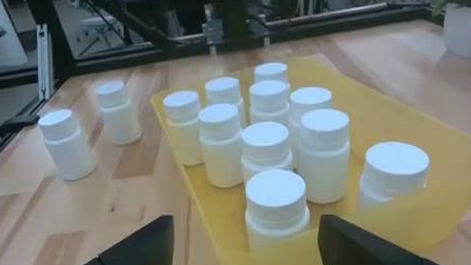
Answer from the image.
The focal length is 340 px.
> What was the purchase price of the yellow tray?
Cannot be determined from the photo
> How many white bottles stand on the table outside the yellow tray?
There are two white bottles outside the yellow tray.
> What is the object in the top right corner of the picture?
A white pot with a plant
> Relative to my gripper, is the basket at pixel (424,205) on the left or the right?
Easy: right.
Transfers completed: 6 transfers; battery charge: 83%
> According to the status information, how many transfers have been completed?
6 transfers
